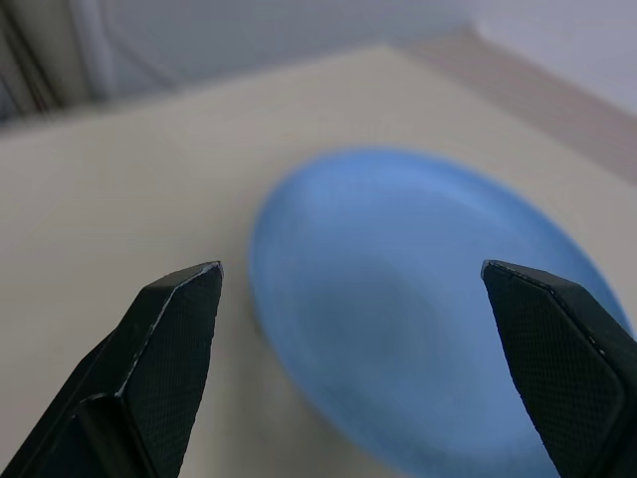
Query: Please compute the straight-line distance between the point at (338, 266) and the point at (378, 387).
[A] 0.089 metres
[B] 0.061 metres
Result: B
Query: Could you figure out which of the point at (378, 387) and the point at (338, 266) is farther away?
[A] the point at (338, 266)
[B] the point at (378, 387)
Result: A
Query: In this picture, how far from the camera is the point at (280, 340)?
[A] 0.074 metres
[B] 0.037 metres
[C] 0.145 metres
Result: C
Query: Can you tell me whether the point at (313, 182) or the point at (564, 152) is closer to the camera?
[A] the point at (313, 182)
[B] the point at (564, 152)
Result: A
